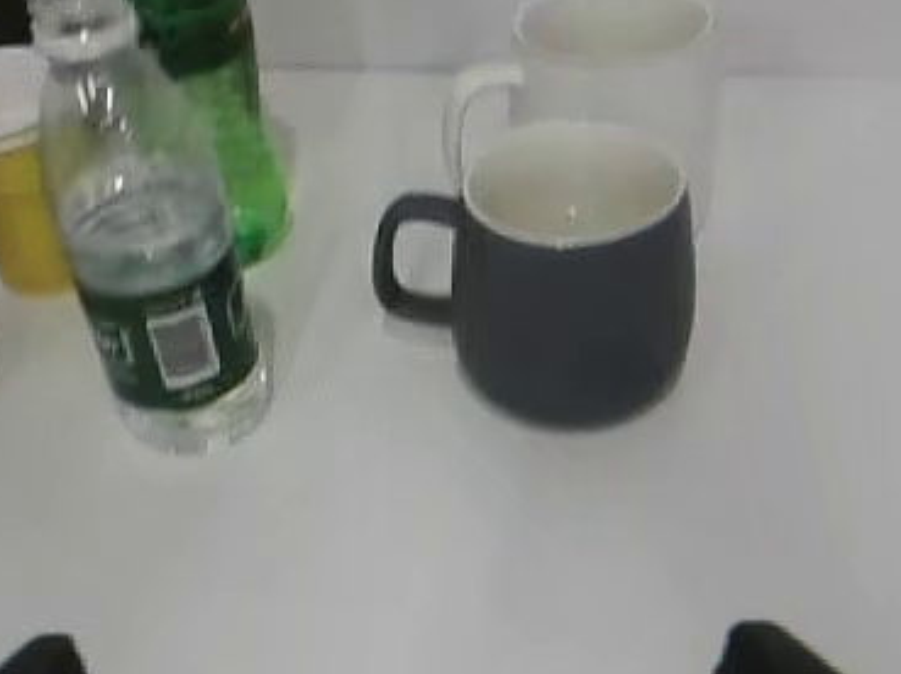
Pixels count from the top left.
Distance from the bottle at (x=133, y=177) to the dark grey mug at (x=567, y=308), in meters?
0.142 m.

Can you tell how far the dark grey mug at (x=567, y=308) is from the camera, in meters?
0.388 m.

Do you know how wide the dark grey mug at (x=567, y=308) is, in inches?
4.6 in.

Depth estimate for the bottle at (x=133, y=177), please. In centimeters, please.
36.9 cm.

